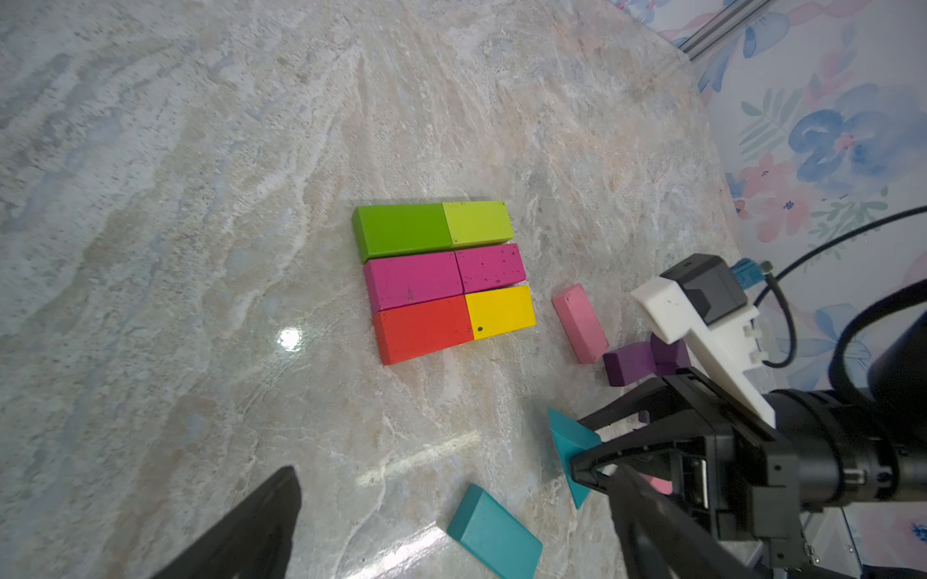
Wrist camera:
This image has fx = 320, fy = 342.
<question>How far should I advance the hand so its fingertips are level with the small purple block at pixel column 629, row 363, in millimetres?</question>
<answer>Around 178 millimetres.</answer>
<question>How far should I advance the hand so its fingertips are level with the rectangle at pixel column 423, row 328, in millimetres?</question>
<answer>Around 105 millimetres.</answer>
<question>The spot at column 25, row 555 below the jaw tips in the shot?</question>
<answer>Yes.</answer>
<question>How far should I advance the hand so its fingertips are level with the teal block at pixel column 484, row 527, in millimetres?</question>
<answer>Around 50 millimetres.</answer>
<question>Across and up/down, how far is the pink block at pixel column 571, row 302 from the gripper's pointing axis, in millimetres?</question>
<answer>98 millimetres to the right, 42 millimetres down.</answer>
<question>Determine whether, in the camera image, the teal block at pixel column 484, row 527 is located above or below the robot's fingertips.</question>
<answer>Below.</answer>
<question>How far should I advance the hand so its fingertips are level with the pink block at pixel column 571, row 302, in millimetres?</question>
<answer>Around 180 millimetres.</answer>
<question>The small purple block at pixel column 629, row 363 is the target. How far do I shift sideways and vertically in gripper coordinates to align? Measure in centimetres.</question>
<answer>16.0 centimetres to the right, 10.0 centimetres down.</answer>
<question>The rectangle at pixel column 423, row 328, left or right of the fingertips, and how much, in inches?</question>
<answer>0.8 inches to the left.</answer>
